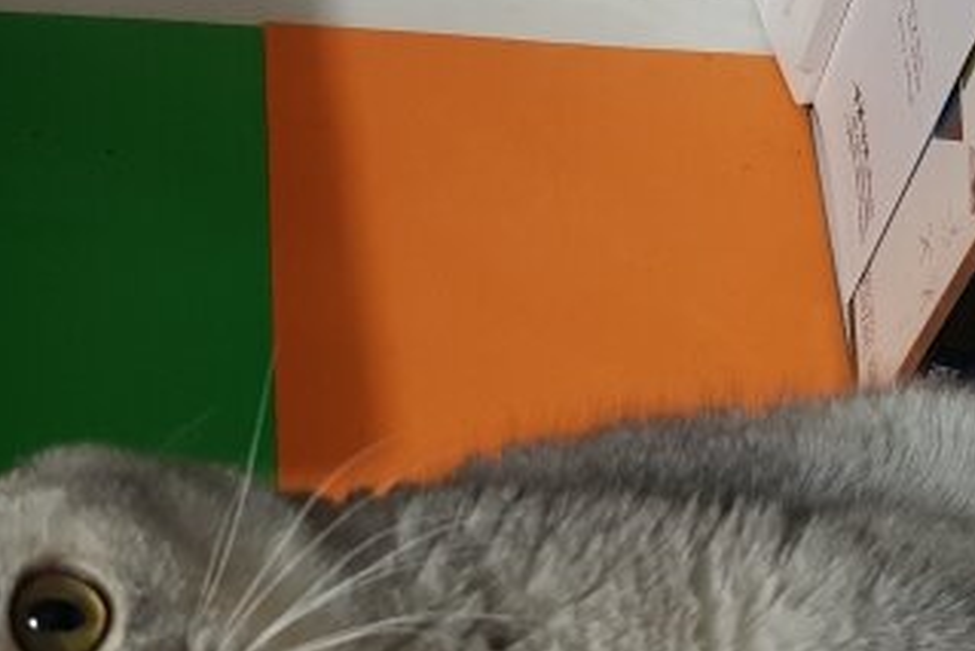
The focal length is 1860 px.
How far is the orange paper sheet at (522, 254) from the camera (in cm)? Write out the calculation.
Edges: (268, 247), (827, 247)
Real size ~ 18.2 cm
Size in pixels = 827 - 268 = 559 px
Distance from the camera = focal length * real size / size in pixels = 1860 * 18.2 / 559 = 60.6 cm
